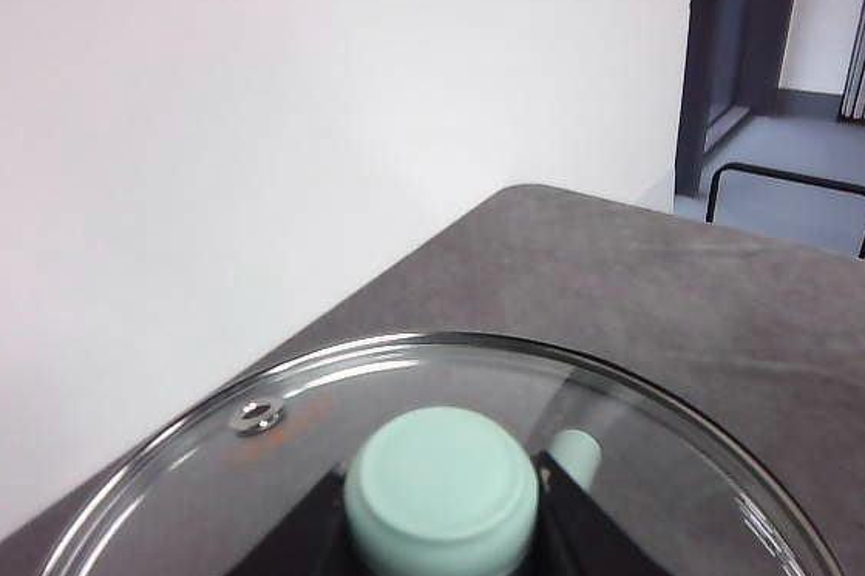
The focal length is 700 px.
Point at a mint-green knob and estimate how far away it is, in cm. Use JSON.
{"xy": [442, 482], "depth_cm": 10.6}
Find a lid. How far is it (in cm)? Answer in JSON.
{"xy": [178, 513], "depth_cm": 15.5}
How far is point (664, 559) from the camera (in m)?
0.15
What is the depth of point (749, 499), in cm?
15.5
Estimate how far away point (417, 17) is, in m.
0.75
